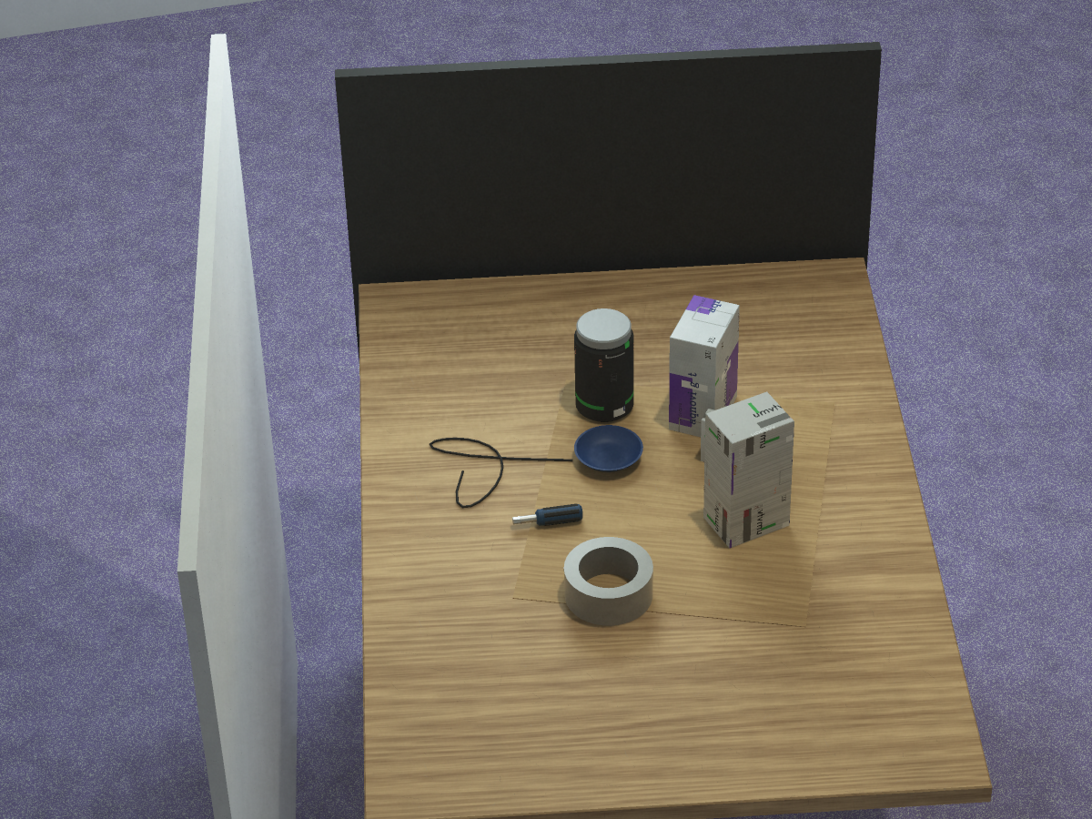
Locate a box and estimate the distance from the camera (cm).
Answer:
(748, 469), 351.9 cm

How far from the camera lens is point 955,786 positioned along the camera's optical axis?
327.3 centimetres

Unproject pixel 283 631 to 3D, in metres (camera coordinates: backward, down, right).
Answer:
(-4.260, 0.342, -0.406)

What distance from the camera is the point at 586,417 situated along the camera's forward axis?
3791mm

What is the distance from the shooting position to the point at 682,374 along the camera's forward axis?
3.704 m

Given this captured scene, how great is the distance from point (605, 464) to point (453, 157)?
1.736 ft

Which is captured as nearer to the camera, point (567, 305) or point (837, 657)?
point (837, 657)

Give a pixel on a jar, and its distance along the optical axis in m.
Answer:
(603,365), 3.719 m

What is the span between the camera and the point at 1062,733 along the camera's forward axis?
14.448 feet

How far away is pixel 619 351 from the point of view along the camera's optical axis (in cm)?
371.2

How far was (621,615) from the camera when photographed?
3.482m

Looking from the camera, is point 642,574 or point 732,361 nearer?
point 642,574

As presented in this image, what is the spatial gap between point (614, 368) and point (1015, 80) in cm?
237.5

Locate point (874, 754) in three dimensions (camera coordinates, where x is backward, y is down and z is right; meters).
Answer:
(-3.315, 0.415, 0.394)

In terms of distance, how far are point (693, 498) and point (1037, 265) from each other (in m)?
1.875

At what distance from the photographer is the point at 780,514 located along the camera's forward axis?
360.2 centimetres

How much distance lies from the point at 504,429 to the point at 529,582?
0.308 m

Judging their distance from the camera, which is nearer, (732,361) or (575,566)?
(575,566)

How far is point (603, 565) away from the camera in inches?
139.86
